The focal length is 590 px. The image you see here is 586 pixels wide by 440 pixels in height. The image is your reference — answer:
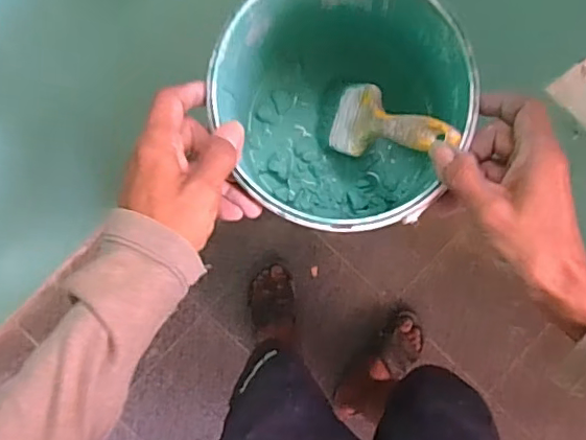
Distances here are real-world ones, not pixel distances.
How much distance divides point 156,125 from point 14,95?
571 millimetres

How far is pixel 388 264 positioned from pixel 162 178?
41.55 inches

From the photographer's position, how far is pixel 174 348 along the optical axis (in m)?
1.38

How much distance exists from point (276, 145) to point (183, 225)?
0.23 m

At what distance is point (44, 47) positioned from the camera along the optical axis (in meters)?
0.76

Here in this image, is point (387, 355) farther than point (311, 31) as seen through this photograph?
Yes

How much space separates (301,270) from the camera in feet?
4.49

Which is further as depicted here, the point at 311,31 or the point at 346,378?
the point at 346,378

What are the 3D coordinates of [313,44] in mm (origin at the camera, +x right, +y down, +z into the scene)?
(20, -164, 549)

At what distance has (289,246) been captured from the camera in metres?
1.37

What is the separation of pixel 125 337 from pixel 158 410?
1.12 meters

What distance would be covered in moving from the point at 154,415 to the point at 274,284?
15.82 inches

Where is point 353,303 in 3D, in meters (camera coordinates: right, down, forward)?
(0.141, 0.193, 1.360)

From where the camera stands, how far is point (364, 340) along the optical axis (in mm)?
1349

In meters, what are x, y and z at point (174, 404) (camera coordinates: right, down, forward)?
(-0.265, 0.419, 1.375)

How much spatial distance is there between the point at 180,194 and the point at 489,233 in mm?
186

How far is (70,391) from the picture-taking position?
1.044 ft

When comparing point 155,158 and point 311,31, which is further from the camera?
point 311,31

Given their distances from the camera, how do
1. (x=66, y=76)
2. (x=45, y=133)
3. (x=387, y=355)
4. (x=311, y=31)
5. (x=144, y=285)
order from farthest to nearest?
(x=387, y=355)
(x=45, y=133)
(x=66, y=76)
(x=311, y=31)
(x=144, y=285)

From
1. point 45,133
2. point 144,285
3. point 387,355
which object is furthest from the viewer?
point 387,355

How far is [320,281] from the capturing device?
1.37 m

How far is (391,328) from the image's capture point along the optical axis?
4.404ft

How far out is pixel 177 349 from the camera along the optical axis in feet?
4.51
